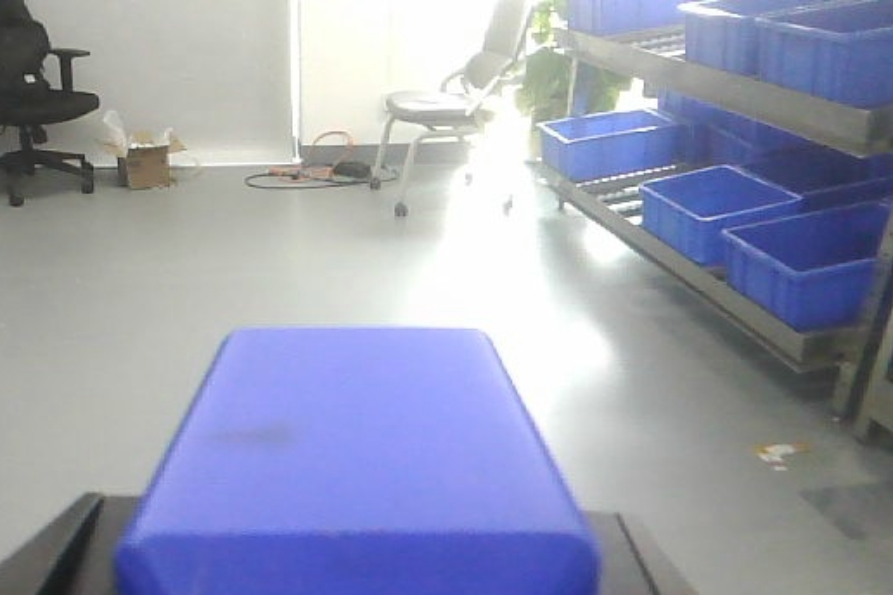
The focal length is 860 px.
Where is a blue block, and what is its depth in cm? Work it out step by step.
Location: (359, 563)
Endpoints: (118, 579), (596, 579)
Apparent span = 596 - 118 = 478 px
Actual span ≈ 4.2 cm
Distance = focal length × actual span / apparent span = 860 × 4.2 / 478 = 7.6 cm
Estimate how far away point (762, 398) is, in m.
2.194
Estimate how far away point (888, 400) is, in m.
1.872
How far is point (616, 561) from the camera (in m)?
0.097
